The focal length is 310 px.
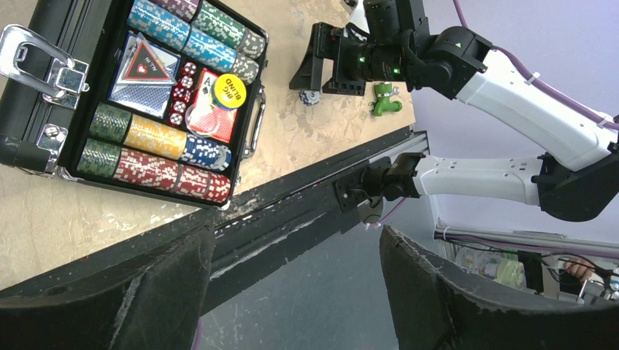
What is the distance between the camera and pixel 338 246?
0.655m

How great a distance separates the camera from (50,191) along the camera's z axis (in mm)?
354

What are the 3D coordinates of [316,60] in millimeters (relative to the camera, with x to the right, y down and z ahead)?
(3, -182, 488)

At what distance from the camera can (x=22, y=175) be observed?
339 millimetres

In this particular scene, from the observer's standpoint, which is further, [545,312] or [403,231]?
[403,231]

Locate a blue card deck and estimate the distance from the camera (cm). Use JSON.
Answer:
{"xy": [143, 69], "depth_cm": 38.4}

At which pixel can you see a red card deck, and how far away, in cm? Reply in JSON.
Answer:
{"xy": [220, 119], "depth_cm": 45.9}

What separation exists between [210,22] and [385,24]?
240 mm

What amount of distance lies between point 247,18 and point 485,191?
0.484m

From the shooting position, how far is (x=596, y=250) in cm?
66.6

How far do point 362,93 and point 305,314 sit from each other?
42.4 cm

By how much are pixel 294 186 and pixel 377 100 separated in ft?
1.062

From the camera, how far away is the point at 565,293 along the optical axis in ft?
2.598

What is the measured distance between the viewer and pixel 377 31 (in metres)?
0.418

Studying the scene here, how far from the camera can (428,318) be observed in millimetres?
86

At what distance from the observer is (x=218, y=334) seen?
0.480 meters

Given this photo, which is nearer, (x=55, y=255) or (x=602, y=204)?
(x=55, y=255)

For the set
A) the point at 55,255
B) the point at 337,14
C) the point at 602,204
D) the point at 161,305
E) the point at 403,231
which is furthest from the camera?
the point at 403,231

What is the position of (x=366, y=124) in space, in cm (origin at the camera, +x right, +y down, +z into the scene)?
(12.0, -12.4, 73.0)
